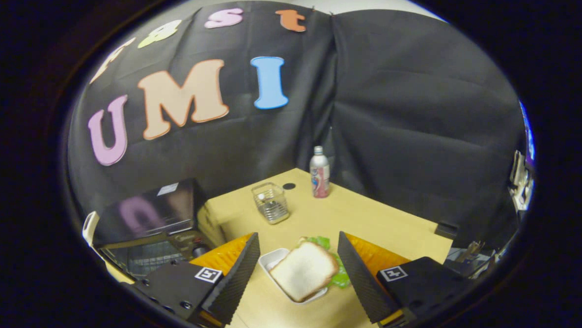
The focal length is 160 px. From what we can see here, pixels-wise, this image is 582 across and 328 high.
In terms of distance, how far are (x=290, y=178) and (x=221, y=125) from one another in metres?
0.406

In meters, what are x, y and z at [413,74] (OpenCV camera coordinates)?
(0.547, -0.493, 0.454)

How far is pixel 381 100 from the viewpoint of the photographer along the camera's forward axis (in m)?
0.659

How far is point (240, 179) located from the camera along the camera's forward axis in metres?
0.733

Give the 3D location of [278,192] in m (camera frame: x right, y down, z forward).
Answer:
(-0.035, 0.088, 0.430)

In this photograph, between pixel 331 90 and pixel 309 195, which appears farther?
pixel 331 90

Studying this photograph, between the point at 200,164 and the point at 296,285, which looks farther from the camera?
the point at 200,164

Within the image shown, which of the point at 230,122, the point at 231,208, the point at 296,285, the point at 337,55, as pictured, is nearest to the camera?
the point at 296,285

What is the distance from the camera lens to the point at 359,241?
0.108 meters

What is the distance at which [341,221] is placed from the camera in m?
0.398

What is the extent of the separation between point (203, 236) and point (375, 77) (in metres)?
0.951

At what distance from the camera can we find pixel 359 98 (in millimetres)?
761

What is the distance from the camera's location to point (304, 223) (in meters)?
0.410

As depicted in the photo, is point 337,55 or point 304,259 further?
point 337,55

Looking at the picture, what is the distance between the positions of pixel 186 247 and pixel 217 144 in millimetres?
545

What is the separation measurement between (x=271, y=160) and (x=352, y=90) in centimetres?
63.3

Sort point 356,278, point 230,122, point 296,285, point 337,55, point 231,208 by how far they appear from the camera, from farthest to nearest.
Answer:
point 337,55, point 230,122, point 231,208, point 296,285, point 356,278

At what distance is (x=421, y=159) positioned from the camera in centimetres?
57.6

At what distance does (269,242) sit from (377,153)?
2.412 feet

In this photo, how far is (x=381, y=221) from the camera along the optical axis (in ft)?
1.175

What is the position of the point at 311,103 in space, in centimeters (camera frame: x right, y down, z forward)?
(10.8, -38.3, 82.4)

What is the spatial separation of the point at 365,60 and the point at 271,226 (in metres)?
0.988

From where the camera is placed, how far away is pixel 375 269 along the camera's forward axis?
0.067 m
